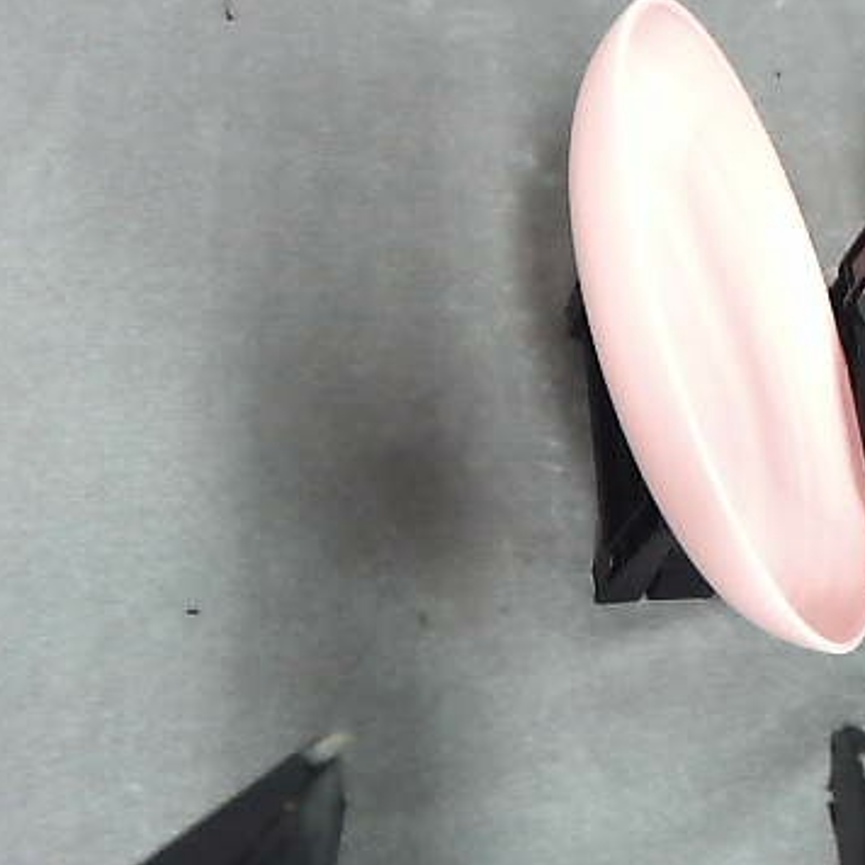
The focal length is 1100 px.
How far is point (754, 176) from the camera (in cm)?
37.7
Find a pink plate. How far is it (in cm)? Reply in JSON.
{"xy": [698, 268], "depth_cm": 35.3}
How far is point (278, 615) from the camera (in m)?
0.366
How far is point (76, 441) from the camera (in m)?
0.372
